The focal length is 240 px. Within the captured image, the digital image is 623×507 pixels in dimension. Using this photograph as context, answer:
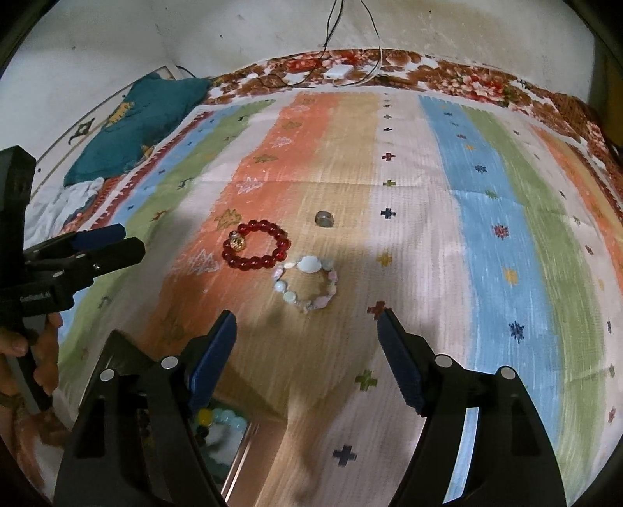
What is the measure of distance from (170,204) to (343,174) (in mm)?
274

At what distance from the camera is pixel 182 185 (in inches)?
14.41

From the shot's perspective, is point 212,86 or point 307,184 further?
point 212,86

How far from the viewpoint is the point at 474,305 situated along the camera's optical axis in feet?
0.559

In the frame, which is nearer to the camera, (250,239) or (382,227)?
(382,227)

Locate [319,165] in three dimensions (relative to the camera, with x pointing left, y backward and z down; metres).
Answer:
(-0.012, -0.326, -0.128)

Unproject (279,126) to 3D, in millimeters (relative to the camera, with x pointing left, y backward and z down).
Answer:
(64, -438, -263)

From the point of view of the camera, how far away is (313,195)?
0.290 metres

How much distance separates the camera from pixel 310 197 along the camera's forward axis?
0.287m

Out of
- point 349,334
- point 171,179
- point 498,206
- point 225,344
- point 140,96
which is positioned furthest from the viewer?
point 140,96

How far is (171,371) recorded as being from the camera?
6.5 cm

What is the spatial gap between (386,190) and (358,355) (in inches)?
7.70

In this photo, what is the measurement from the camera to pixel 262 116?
49.1 cm

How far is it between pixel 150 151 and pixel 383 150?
2.031ft

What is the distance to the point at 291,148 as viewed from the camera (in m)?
0.371

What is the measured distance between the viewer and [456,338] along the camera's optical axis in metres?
0.158

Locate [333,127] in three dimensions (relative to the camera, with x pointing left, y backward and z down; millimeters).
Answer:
(-42, -399, -236)

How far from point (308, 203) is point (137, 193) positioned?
1.299 ft

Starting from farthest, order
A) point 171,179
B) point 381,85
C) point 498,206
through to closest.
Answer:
point 381,85 > point 171,179 > point 498,206

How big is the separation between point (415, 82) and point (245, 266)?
2.310 feet

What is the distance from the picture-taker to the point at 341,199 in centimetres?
27.5

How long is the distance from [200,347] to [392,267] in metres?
0.176

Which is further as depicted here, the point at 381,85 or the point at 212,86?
the point at 212,86
